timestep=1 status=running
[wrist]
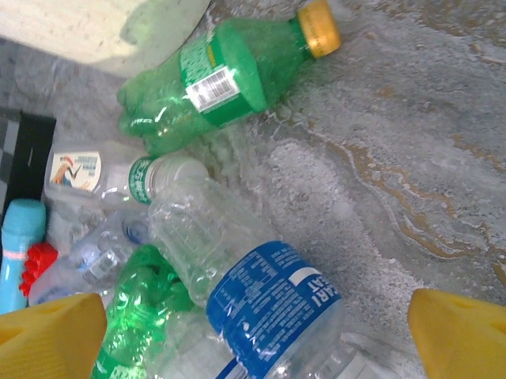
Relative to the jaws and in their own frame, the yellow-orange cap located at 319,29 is thirty-six millimetres right, eighty millimetres up and one hundred twenty-five millimetres forward.
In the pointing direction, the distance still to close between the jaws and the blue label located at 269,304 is thirty-eight millimetres.
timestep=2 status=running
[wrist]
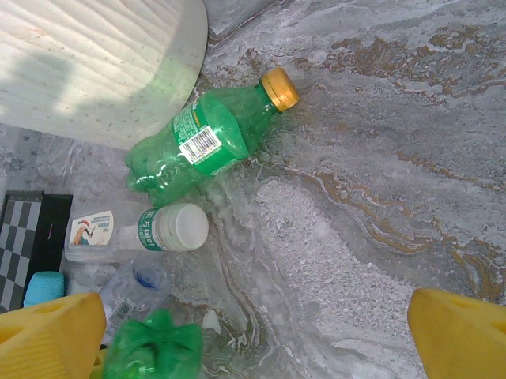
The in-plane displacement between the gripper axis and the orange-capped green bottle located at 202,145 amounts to thirty-nine millimetres left and three millimetres up.
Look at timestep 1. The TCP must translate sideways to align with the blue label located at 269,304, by six millimetres right.
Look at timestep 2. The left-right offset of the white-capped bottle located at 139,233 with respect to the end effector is ninety-nine millimetres left.
